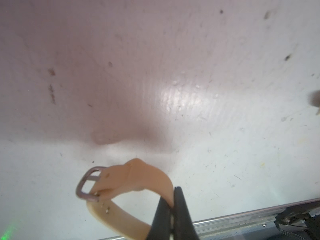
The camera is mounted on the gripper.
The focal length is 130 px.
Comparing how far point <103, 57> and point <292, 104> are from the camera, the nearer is point <103, 57>.
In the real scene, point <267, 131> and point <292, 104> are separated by 0.027 m, point to point.
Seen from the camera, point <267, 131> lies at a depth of 0.112 m.
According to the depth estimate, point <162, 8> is 0.056 m from the camera.
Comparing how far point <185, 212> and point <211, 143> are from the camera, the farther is point <211, 143>.
